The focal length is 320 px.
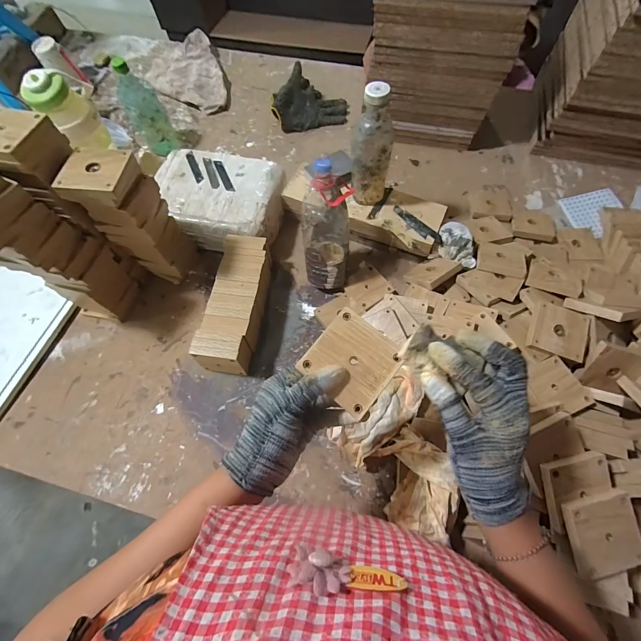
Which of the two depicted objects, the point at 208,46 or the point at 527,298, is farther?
the point at 208,46

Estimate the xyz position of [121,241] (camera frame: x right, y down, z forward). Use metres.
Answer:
(-0.352, -0.139, 0.579)

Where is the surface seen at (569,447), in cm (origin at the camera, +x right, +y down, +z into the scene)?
(32.9, 16.8, 41.9)

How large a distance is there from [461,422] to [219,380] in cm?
44.7

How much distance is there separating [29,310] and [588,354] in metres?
1.030

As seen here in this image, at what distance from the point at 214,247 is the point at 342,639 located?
688 mm

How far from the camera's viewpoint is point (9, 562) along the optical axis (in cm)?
116.3

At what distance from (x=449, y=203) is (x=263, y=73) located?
0.696 m

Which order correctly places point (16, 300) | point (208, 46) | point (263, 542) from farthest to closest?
point (208, 46), point (16, 300), point (263, 542)

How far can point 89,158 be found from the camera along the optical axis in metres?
0.457

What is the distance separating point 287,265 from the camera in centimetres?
71.3

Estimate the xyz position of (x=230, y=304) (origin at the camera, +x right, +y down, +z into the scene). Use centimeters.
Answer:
(-16.1, -2.8, 58.1)

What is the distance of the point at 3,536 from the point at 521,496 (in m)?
1.749

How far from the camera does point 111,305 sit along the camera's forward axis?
2.063ft

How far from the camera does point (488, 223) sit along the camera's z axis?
2.313 feet

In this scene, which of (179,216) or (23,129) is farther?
(179,216)

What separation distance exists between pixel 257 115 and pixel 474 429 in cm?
96.6

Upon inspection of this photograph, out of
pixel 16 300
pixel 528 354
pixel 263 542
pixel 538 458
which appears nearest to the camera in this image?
pixel 263 542

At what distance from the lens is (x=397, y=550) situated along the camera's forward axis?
21.9 centimetres

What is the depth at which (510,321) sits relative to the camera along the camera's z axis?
1.839ft

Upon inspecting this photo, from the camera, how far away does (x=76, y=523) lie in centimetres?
122.1

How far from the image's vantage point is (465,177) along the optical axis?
2.676 ft

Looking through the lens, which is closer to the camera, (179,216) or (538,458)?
(538,458)
